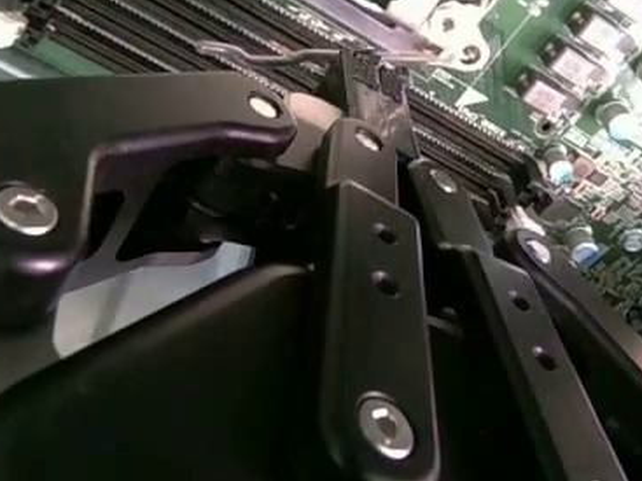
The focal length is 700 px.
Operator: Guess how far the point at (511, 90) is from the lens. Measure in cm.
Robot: 19 cm
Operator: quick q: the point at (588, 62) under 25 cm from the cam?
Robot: yes
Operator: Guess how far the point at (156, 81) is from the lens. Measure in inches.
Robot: 4 in
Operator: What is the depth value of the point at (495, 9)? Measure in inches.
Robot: 7 in
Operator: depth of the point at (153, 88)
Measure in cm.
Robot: 10 cm
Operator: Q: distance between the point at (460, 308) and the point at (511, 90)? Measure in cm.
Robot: 10 cm
